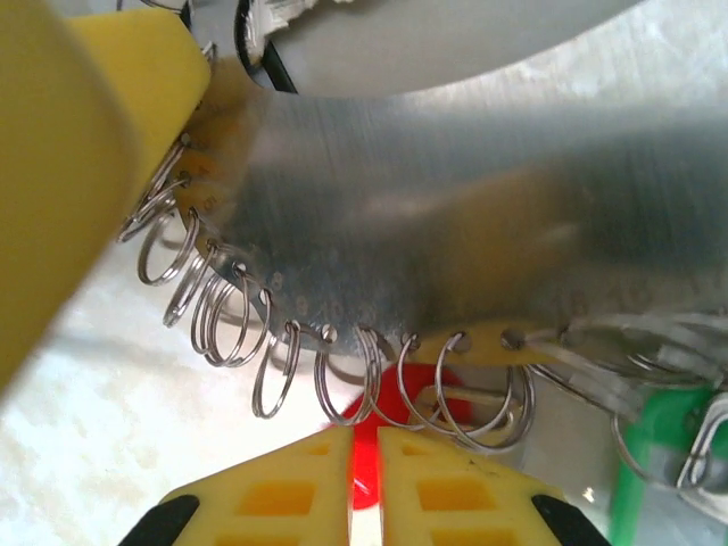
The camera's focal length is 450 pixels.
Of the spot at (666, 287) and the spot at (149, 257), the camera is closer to the spot at (666, 287).
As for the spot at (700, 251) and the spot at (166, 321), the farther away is the spot at (166, 321).
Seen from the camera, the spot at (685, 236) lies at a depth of 7.5 cm.
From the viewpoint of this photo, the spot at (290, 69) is 9.8 cm away.
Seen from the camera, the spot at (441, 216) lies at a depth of 9.0 cm.
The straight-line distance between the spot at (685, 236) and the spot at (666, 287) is 0.9 cm.
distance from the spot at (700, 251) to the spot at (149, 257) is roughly 12.6 cm
